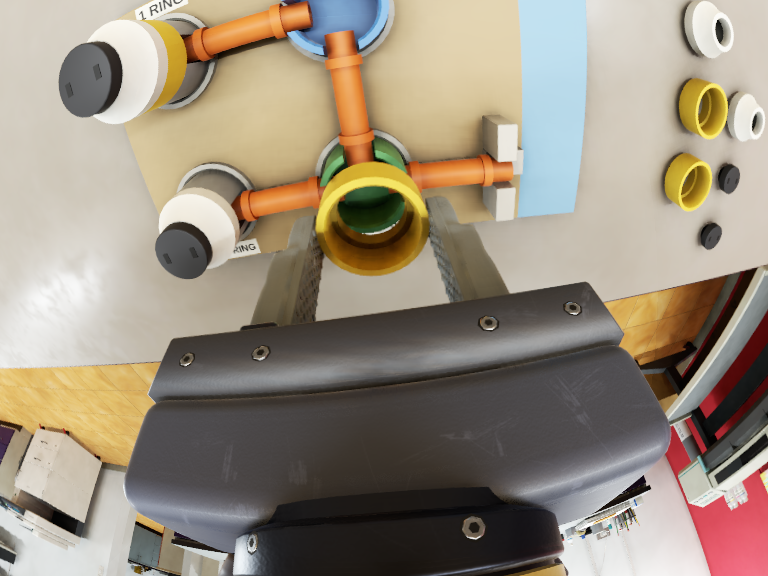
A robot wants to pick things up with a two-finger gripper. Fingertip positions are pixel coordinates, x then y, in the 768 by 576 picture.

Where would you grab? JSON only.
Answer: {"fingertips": [[695, 250], [718, 213]]}

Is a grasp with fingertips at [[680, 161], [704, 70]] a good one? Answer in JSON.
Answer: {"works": false, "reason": "blocked"}

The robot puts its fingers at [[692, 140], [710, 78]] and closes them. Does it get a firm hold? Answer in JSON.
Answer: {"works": true}

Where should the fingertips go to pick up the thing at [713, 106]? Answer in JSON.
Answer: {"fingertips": [[687, 142], [702, 68]]}

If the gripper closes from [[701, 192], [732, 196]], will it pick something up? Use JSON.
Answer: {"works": false, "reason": "slips"}

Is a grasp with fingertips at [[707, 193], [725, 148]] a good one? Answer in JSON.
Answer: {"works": false, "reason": "slips"}

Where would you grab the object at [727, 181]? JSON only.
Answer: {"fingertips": [[715, 197], [732, 153]]}

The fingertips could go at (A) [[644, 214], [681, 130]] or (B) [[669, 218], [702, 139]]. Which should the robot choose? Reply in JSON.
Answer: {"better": "B", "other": "slips"}

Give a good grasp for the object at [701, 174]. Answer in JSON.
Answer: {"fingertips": [[665, 209], [696, 144]]}

